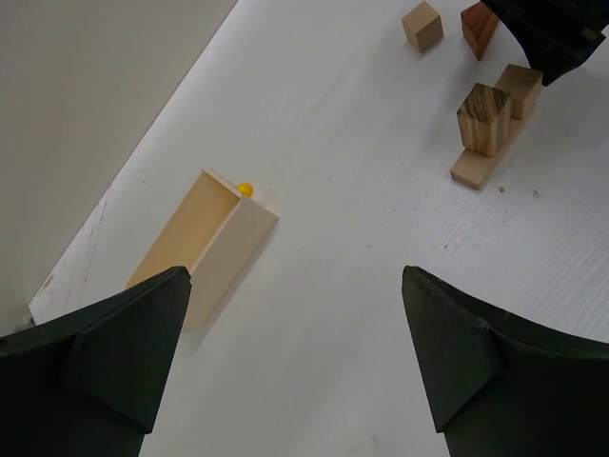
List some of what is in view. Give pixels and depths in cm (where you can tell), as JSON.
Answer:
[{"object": "small yellow ball", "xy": [246, 189]}, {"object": "pale cube", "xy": [520, 88], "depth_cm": 31.1}, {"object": "pale yellow open wooden box", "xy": [201, 243]}, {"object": "upright striped block", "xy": [482, 118], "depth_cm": 28.9}, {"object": "flat pale plank", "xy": [482, 159], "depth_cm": 33.9}]

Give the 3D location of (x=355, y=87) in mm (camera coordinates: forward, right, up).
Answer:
(440, 57, 174)

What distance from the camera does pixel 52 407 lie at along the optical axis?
0.233ft

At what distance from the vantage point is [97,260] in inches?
22.41

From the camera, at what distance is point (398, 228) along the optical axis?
373 mm

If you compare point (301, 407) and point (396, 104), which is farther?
point (396, 104)

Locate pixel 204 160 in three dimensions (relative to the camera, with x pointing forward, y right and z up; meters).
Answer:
(0.521, -0.144, 0.103)

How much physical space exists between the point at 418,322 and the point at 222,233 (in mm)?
287

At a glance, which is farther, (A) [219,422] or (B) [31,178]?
(B) [31,178]

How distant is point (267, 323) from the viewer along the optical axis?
1.348 ft

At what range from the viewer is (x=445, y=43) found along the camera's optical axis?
40.2cm

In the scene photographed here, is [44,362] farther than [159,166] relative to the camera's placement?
No

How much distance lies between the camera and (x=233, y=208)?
468 millimetres

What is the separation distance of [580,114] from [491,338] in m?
0.344

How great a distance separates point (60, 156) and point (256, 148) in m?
0.287

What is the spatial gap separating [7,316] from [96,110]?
381 millimetres

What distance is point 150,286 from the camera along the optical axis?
11.9 cm

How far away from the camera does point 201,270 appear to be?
0.390 m
